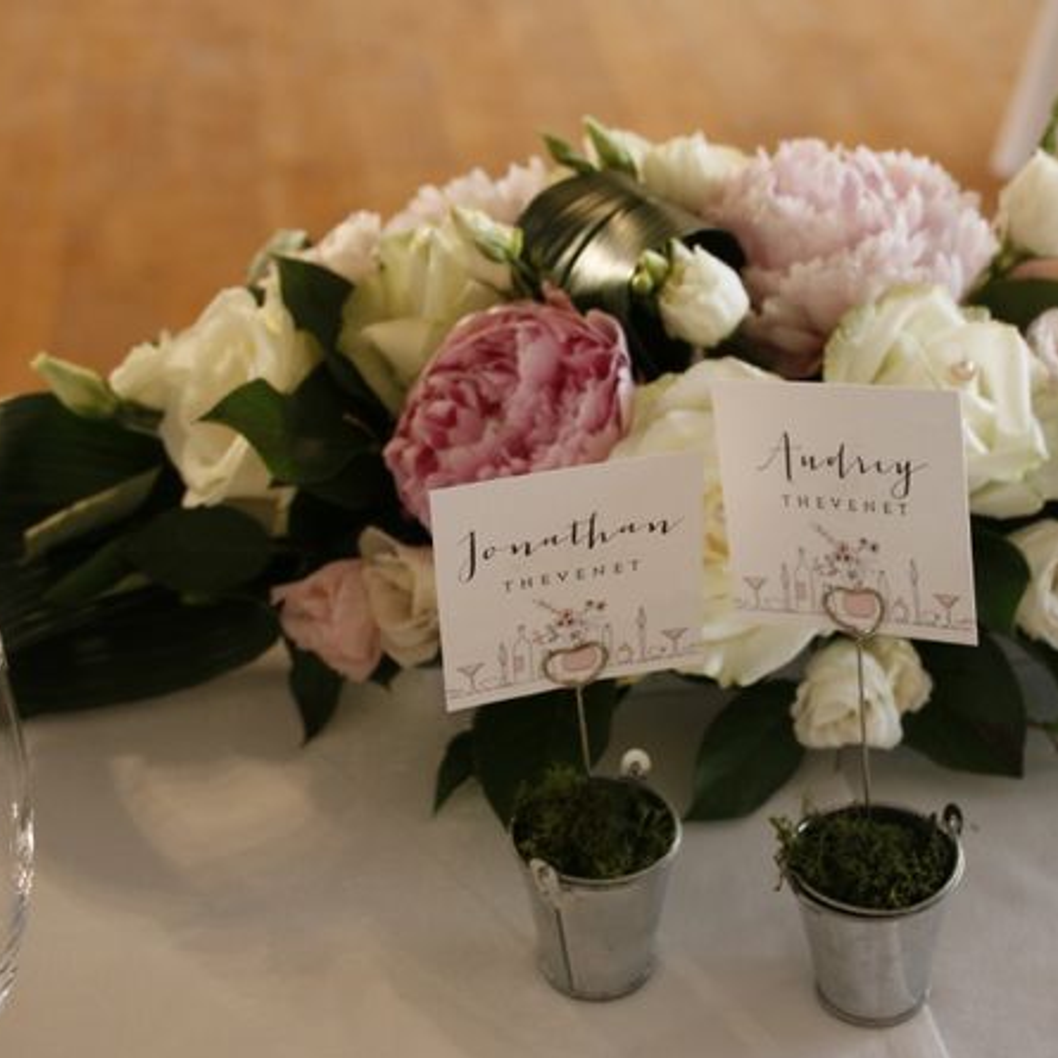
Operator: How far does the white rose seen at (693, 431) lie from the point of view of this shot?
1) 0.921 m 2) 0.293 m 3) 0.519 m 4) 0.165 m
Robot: 1) 0.921 m
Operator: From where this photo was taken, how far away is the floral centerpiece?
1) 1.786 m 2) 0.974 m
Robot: 2) 0.974 m
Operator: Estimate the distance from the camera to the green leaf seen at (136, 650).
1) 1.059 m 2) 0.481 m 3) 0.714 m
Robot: 1) 1.059 m
